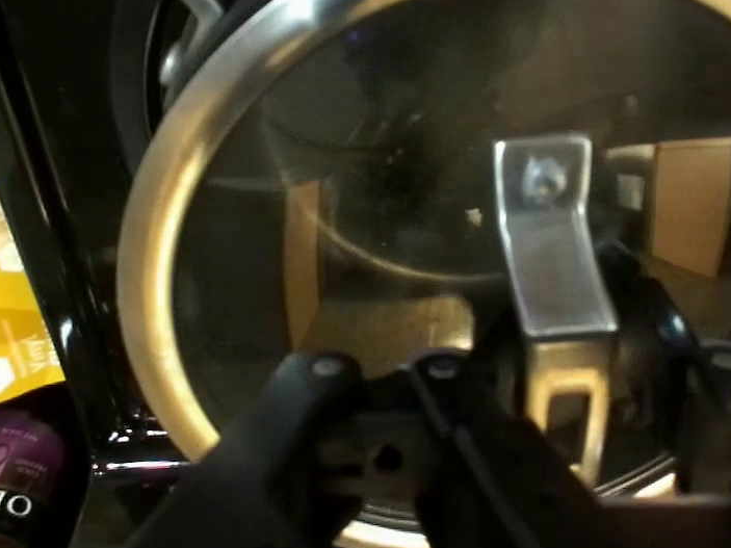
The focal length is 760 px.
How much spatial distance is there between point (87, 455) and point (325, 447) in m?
0.360

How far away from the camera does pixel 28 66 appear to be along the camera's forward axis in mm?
291

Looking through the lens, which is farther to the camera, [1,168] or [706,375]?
[1,168]

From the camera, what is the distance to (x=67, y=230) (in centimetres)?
33.4

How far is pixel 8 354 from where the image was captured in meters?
0.394

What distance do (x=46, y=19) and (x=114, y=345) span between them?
155mm

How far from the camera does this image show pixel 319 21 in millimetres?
136

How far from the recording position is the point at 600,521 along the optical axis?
0.270ft

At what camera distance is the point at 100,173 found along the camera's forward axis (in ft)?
1.043

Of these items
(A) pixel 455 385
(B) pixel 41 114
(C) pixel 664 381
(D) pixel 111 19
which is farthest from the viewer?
(B) pixel 41 114

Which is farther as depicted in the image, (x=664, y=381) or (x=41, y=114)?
(x=41, y=114)

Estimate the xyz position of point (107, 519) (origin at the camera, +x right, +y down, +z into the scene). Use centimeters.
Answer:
(-12.5, 12.0, 39.2)

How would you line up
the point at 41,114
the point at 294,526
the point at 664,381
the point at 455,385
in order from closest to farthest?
the point at 294,526, the point at 455,385, the point at 664,381, the point at 41,114

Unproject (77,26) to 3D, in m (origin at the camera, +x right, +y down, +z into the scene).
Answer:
(-0.101, -0.088, 0.281)

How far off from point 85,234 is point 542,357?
0.253m

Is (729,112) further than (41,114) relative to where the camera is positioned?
No

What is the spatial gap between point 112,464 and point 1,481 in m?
0.049

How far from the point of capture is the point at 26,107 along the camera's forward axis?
0.300 m

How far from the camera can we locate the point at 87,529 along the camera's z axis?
15.29 inches

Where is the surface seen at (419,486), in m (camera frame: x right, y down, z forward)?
(0.009, 0.033, 0.120)

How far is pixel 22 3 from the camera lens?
27.7cm

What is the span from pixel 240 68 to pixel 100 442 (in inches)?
12.11

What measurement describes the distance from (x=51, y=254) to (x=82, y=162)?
45 mm
